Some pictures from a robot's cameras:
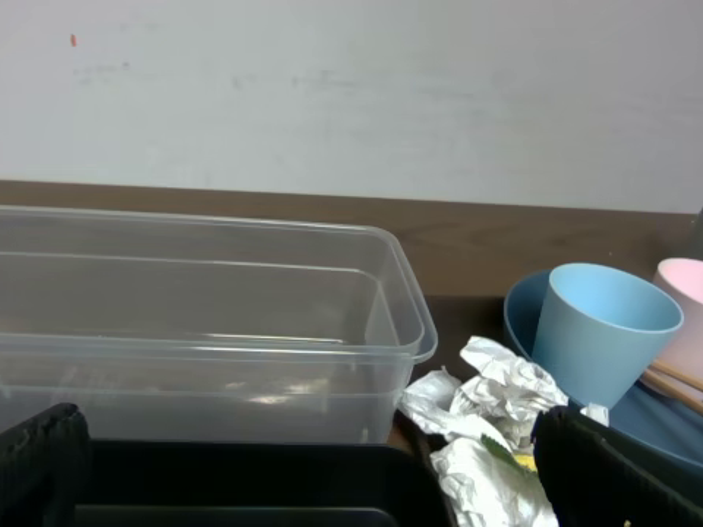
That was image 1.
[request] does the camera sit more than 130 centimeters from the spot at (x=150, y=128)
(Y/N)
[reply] N.
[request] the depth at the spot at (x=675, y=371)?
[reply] The spot at (x=675, y=371) lies at roughly 32.8 centimeters from the camera.
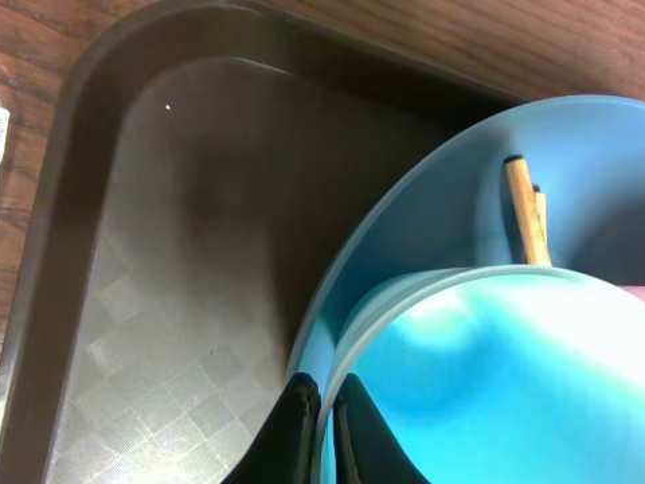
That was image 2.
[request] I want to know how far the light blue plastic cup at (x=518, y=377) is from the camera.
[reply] The distance between the lens and the light blue plastic cup at (x=518, y=377) is 13.7 centimeters.
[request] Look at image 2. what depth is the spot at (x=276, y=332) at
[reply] The spot at (x=276, y=332) lies at roughly 15.5 centimeters from the camera.
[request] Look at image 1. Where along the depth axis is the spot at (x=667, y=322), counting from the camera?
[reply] In camera coordinates, the spot at (x=667, y=322) has a depth of 30.5 centimeters.
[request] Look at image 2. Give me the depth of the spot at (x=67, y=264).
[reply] The spot at (x=67, y=264) lies at roughly 13.4 centimeters from the camera.
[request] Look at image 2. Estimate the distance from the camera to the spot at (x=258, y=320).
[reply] Measured from the camera, the spot at (x=258, y=320) is 15.3 centimeters away.
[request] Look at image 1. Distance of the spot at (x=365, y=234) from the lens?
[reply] The depth of the spot at (x=365, y=234) is 33.0 centimeters.
